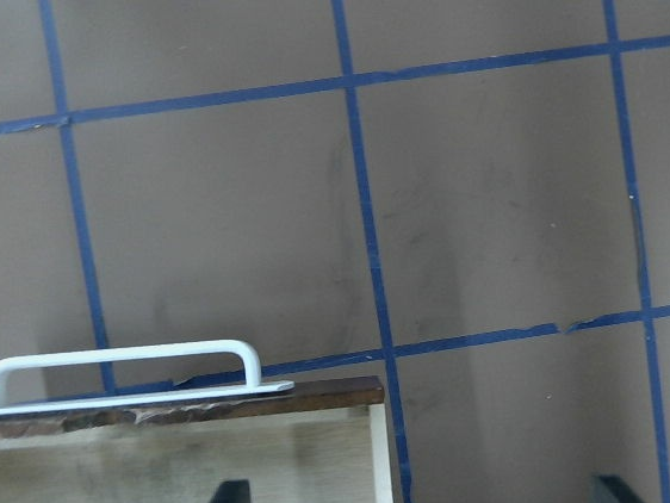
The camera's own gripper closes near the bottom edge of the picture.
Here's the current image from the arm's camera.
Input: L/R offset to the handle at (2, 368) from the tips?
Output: 24.4 cm to the left
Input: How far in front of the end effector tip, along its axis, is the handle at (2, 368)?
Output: around 18.3 cm
